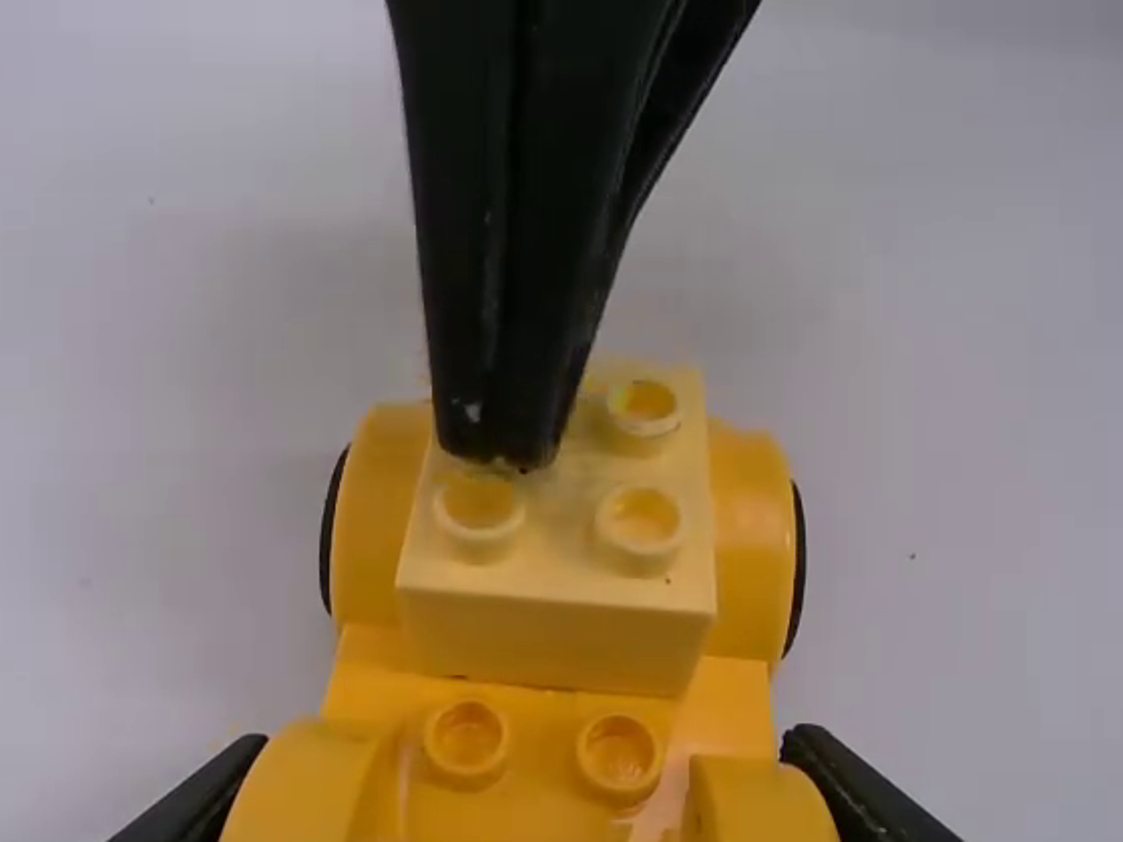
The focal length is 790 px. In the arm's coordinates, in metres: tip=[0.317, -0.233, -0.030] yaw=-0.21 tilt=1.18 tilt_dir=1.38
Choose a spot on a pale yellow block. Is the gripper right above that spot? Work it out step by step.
Pale yellow block: pixel (563, 587)
Where the gripper would land: (533, 774)
Gap right in the image ≈ 0.003 m
Gap up in the image ≈ 0.008 m
Image right, in the arm's axes = (cos(yaw), sin(yaw)) = (cos(-0.21), sin(-0.21)) = (0.978, -0.208)
Image up, in the arm's axes = (-sin(yaw), cos(yaw)) = (0.208, 0.978)
Move = gap right × image right + gap up × image up = 0.003 × (0.978, -0.208) + 0.008 × (0.208, 0.978) = (0.005, 0.007) m
Goal = tip + move = (0.317, -0.233) + (0.005, 0.007) = (0.322, -0.226) m
Length of the move = √(0.005² + 0.007²) = 0.009 m
Lined up (within 0.02 m)? 0.009 < 0.02, so yes
